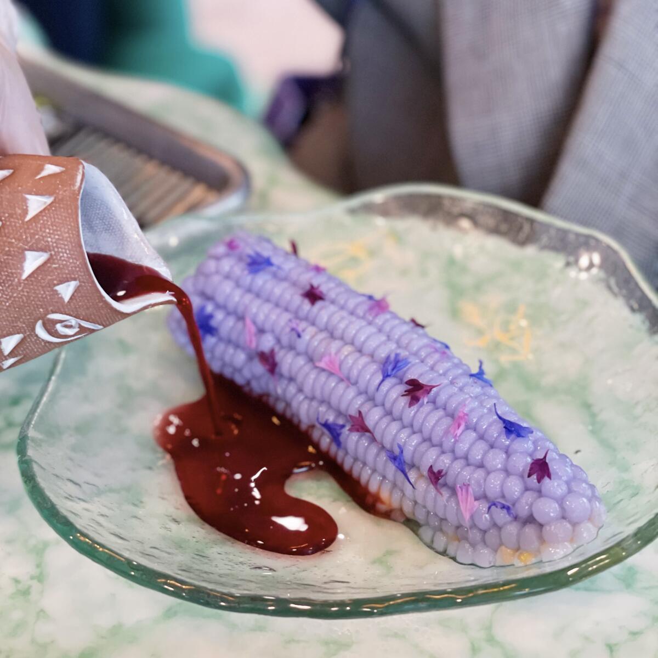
(1) Can you tell if the edible flower petal @ (399, 462) is more than 15 centimetres away from the camera?
A. Yes
B. No
Solution: A
(2) How far off is the magenta flower petal @ (417, 391) from whoever took this picture?
A. 78 centimetres
B. 37 centimetres
C. 166 centimetres
Solution: B
(3) Less than 20 centimetres from the camera: is that where the lavender corn cob is?
A. No
B. Yes
Solution: A
(4) Work out how far point (452, 16) is from the camera's viewpoint.
A. 51 centimetres
B. 29 centimetres
Solution: A
(5) Tell me how far into the scene point (476, 320) sits, measured from the camera.
A. 159 centimetres
B. 104 centimetres
C. 44 centimetres
D. 68 centimetres
Solution: C
(6) i need the depth for point (410, 562)
A. 22 centimetres
B. 13 centimetres
C. 8 centimetres
D. 36 centimetres
Solution: D
(7) Report the depth value at point (532, 561).
A. 16 centimetres
B. 34 centimetres
C. 7 centimetres
D. 75 centimetres
Solution: B
(8) How far is the edible flower petal @ (399, 462) from point (476, 320)?
A. 5 centimetres
B. 1 centimetre
C. 2 centimetres
D. 9 centimetres
Solution: D
